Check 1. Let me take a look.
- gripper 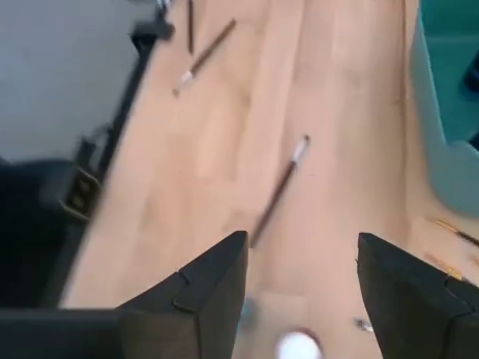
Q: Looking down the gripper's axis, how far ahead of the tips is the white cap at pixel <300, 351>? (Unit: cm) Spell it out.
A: Seven centimetres
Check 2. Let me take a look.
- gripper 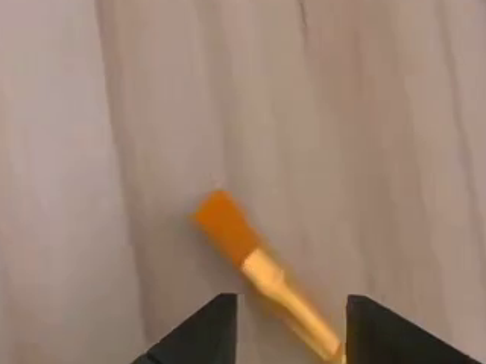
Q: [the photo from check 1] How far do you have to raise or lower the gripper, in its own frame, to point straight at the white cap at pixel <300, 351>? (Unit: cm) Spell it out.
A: Down twelve centimetres
